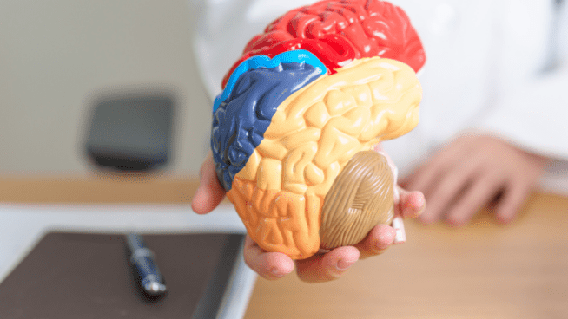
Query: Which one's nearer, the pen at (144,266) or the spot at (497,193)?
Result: the pen at (144,266)
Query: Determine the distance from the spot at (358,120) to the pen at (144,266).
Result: 8.6 inches
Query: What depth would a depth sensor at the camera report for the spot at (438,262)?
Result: 24.2 inches
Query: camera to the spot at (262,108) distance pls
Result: 17.8 inches
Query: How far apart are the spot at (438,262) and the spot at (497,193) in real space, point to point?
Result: 5.3 inches
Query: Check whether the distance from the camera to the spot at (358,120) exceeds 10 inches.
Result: yep
